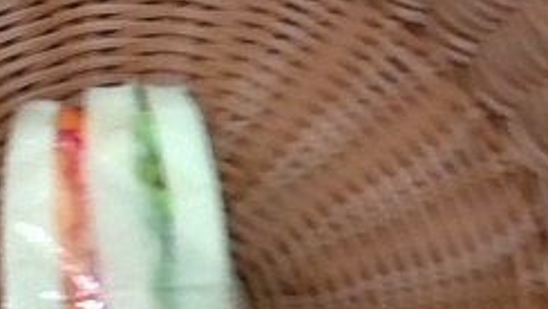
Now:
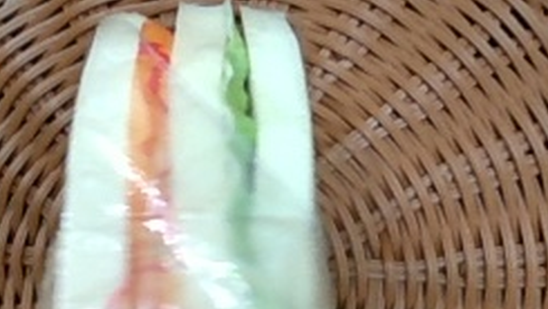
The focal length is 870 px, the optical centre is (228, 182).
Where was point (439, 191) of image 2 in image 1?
[343, 227]
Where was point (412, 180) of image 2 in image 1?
[317, 221]
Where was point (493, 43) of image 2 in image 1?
[376, 89]
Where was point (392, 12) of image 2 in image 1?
[282, 70]
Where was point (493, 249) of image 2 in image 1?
[397, 274]
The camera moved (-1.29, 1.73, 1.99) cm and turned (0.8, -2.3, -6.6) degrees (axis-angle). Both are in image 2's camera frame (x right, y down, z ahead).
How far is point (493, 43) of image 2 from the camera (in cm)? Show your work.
In image 1: (376, 89)
Lens distortion: small
With the camera's turn undone = (376, 89) rotated by (-0.8, 2.3, 6.6) degrees = (421, 120)
Shift in y = 120 - 43 = 77 px
Pixels from centre = 120 - 182 = -62 px
Depth = (focal length * move down - pixels from centre * move ahead) / shift = (870 * 1.73 - (-62) * 1.99) / 77 = (1505.1 - (-123.38)) / 77 = 1628.48 / 77 = 21.1 cm
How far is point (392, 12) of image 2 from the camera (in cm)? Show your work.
In image 1: (282, 70)
Lens distortion: small
With the camera's turn undone = (282, 70) rotated by (-0.8, 2.3, 6.6) degrees = (329, 91)
Shift in y = 91 - 12 = 79 px
Pixels from centre = 91 - 182 = -91 px
Depth = (focal length * move down - pixels from centre * move ahead) / shift = (870 * 1.73 - (-91) * 1.99) / 79 = (1505.1 - (-181.09)) / 79 = 1686.19 / 79 = 21.3 cm
